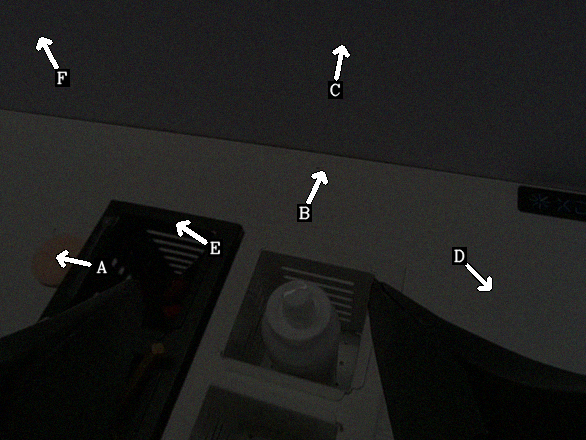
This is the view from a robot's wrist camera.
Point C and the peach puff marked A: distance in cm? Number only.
35.2
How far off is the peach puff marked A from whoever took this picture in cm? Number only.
44.0
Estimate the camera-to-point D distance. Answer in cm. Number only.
39.2
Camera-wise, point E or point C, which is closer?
point E
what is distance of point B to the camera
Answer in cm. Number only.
48.7
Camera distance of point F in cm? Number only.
48.1
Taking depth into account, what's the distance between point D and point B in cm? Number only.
20.7
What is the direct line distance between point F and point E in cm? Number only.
34.3
